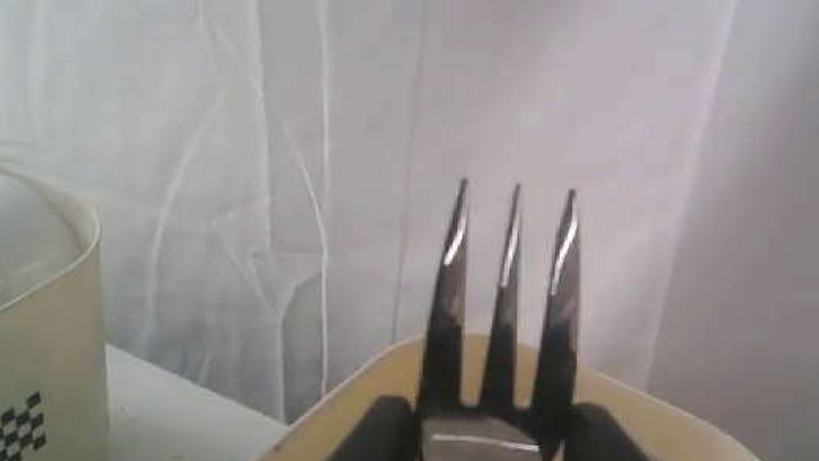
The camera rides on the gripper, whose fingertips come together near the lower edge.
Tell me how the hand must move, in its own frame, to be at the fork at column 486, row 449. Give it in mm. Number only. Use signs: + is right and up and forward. 0, 5, -7
